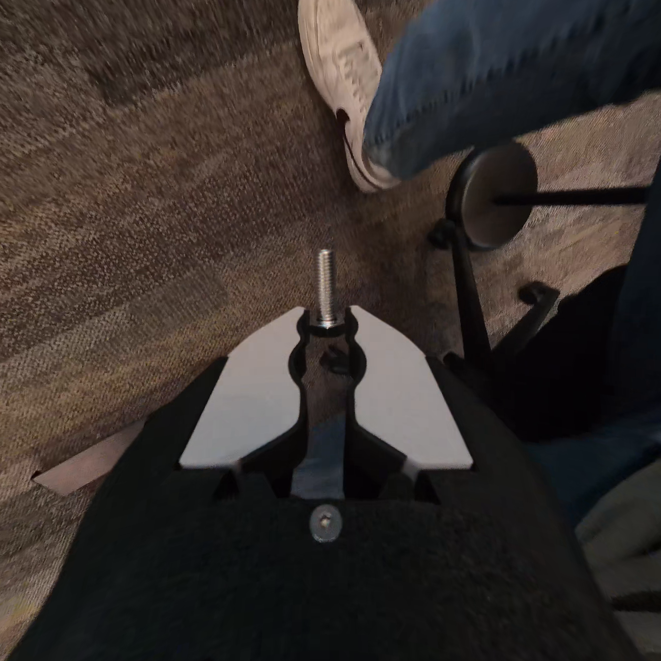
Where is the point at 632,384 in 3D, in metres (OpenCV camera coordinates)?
(0.287, 0.051, 0.263)

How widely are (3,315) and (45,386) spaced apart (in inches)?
5.69

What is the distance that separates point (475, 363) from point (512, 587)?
59.5 centimetres

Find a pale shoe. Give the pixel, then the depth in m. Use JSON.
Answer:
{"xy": [343, 79], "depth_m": 0.431}

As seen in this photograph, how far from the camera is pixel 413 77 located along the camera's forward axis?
13.03 inches

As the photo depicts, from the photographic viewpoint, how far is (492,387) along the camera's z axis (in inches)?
19.05

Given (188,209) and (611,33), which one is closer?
(611,33)

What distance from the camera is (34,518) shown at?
621 mm

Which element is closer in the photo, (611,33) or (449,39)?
(611,33)

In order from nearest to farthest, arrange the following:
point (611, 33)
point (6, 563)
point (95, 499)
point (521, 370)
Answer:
point (95, 499)
point (611, 33)
point (521, 370)
point (6, 563)

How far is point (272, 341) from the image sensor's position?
10.2cm

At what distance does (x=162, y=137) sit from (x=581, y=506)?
28.78 inches

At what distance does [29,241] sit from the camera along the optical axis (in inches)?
17.35

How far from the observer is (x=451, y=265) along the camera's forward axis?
2.364ft

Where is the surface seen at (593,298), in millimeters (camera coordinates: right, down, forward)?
(324, -39, 343)

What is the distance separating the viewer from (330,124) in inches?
20.12

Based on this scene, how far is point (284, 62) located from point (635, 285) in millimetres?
568

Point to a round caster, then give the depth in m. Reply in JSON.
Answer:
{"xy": [497, 200], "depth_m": 0.642}

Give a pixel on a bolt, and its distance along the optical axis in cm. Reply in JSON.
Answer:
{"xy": [325, 286], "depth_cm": 11.9}

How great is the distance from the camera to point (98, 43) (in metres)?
0.384
